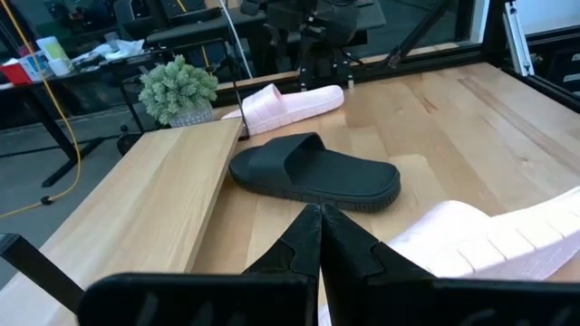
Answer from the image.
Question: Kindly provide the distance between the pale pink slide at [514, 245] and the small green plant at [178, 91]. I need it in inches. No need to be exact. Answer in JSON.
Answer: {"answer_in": 22}

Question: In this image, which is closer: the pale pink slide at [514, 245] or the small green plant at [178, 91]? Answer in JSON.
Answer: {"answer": "pale pink slide"}

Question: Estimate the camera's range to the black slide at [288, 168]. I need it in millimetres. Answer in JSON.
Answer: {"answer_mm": 369}

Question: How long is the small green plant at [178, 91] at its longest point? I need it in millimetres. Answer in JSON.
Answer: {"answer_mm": 135}

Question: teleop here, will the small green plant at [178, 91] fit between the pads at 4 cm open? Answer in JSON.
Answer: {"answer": false}

